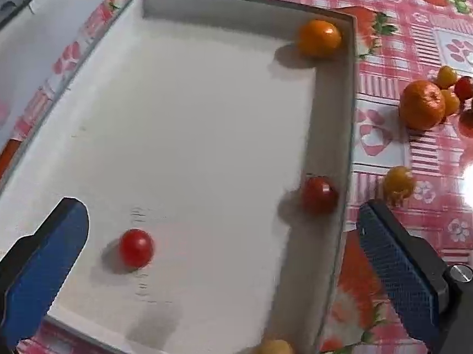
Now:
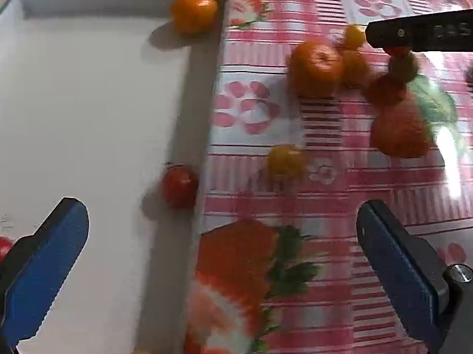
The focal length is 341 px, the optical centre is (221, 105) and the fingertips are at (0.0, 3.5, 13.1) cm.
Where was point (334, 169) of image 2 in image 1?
[433, 192]
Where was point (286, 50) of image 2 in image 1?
[394, 85]
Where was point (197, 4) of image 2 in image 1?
[324, 32]
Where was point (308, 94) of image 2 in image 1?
[416, 126]
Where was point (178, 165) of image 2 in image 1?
[318, 176]
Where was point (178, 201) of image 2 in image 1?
[317, 208]
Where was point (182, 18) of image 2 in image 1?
[308, 42]
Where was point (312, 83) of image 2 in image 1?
[423, 118]
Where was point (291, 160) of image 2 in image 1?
[407, 181]
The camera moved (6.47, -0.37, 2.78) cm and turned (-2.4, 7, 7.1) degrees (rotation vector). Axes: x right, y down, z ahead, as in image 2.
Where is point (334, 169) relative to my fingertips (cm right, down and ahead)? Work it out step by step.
In image 1: (433, 192)
Lens distortion: too large to triangulate
Depth ≈ 20.3 cm
Right of the camera ≈ 7.0 cm
Down from the camera ≈ 4.1 cm
From the fingertips = (right, down, depth) - fingertips = (7.0, 4.1, 20.3) - (0.0, 3.5, 13.1) = (7.0, 0.6, 7.2) cm
Between the fingers? no
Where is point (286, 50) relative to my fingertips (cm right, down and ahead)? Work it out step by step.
In image 1: (394, 85)
Lens distortion: too large to triangulate
Depth ≈ 26.4 cm
Right of the camera = (x - centre x) * depth / focal length = (286 - 221) * 26.4 / 341 = 5.0 cm
Down from the camera = (y - centre y) * depth / focal length = (50 - 105) * 26.4 / 341 = -4.3 cm
From the fingertips = (right, down, depth) - fingertips = (5.0, -4.3, 26.4) - (0.0, 3.5, 13.1) = (5.0, -7.8, 13.3) cm
Between the fingers? no
